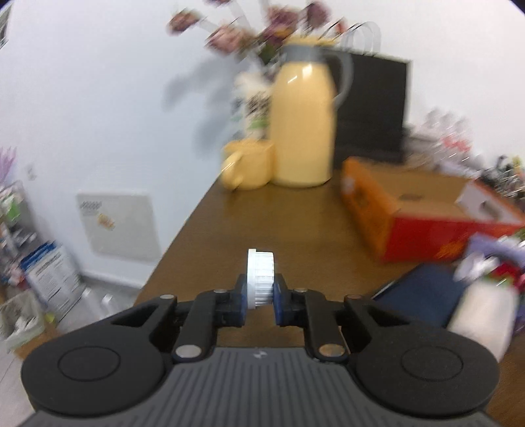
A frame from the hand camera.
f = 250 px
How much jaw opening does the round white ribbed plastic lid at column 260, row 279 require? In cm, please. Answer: About 1.6 centimetres across.
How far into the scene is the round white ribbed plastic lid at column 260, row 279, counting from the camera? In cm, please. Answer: About 13.2 centimetres from the camera.
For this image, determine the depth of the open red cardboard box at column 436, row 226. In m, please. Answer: Its depth is about 0.239 metres.
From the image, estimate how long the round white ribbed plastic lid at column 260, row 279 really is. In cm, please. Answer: 3.2 centimetres or so.
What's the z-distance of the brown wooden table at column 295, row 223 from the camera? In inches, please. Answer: I'd estimate 14.4 inches.
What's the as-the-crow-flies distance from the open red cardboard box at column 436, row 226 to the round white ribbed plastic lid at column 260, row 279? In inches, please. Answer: Just about 9.3 inches.
